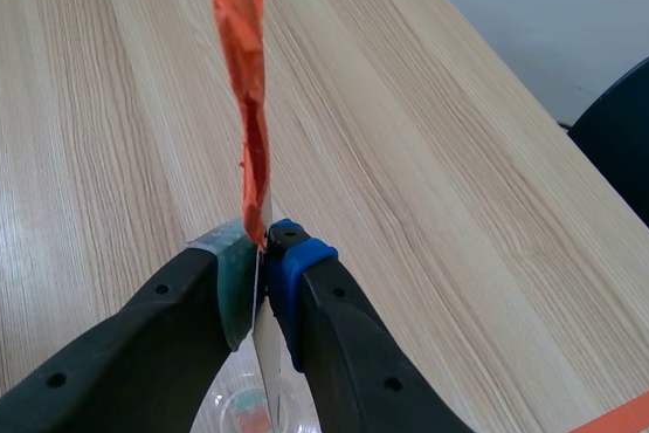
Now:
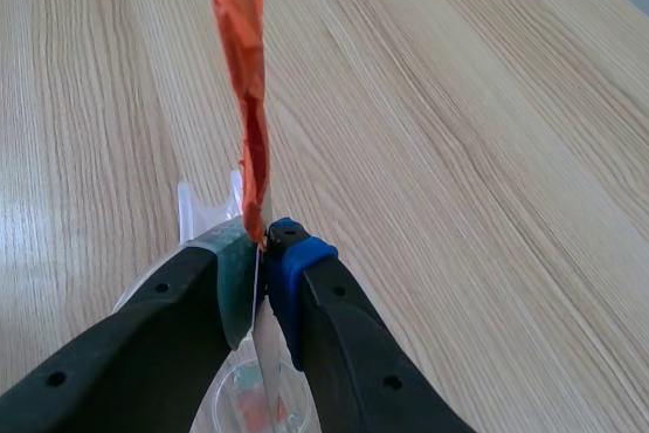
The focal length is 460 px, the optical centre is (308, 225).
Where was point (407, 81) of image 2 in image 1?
[359, 167]
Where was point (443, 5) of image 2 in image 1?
[390, 98]
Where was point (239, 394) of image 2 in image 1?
[237, 414]
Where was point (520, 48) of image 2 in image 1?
[447, 138]
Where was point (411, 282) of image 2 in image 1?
hidden
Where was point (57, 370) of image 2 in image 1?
on the gripper
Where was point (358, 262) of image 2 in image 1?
hidden
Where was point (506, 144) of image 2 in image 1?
[431, 220]
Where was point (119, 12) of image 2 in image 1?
[131, 103]
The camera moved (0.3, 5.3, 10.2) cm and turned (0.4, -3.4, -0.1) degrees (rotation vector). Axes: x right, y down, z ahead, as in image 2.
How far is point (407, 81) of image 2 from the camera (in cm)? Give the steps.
In image 1: (359, 167)
Lens distortion: small
Corrected for the turn = (359, 167) rotated by (-0.4, 3.4, 0.1) degrees = (387, 170)
Parallax in y = 170 - 81 = 89 px
Pixels from centre = 170 - 225 = -55 px
Depth = (focal length · move down - pixels from centre · move ahead) / parallax = (460 · 5.3 - (-55) · 10.2) / 89 = (2438 - (-561)) / 89 = 2999 / 89 = 33.7 cm
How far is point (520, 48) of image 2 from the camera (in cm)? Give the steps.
In image 1: (447, 138)
Lens distortion: small
Corrected for the turn = (447, 138) rotated by (-0.4, 3.4, 0.1) degrees = (477, 140)
Parallax in y = 140 - 48 = 92 px
Pixels from centre = 140 - 225 = -85 px
Depth = (focal length · move down - pixels from centre · move ahead) / parallax = (460 · 5.3 - (-85) · 10.2) / 92 = (2438 - (-867)) / 92 = 3305 / 92 = 35.9 cm
